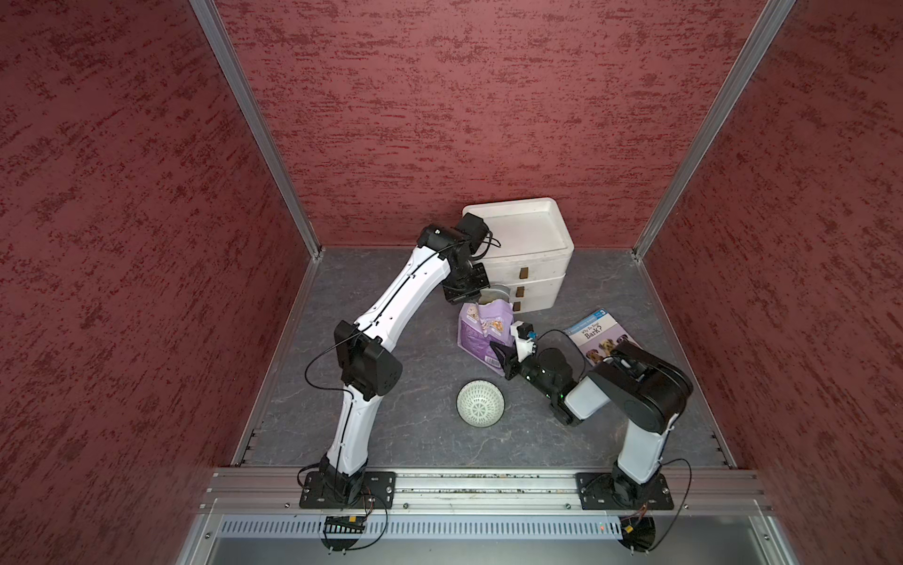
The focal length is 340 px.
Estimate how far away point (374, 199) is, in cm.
110.4
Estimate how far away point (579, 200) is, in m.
1.111
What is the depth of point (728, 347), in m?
0.862
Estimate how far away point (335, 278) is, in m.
1.151
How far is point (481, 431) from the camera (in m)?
0.835
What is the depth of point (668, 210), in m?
1.104
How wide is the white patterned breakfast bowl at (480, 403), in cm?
11.6
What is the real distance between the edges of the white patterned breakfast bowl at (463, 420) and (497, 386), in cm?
11.7
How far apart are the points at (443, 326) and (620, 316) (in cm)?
55.0
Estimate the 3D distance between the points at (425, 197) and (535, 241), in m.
0.398
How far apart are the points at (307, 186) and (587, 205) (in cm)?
90.3
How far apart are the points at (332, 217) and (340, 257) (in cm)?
14.2
